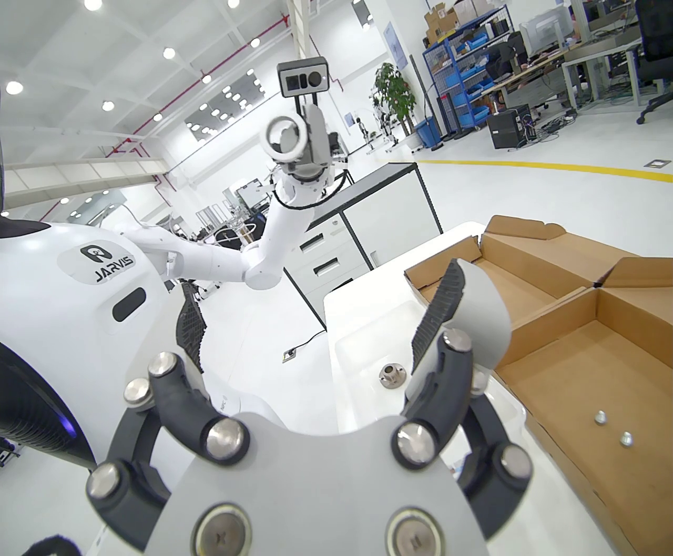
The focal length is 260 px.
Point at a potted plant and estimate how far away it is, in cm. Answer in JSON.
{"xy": [396, 93], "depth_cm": 418.0}
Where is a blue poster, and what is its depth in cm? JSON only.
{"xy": [391, 37], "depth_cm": 387.2}
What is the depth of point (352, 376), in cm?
57.6
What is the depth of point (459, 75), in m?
3.608
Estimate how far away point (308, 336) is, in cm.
206.2
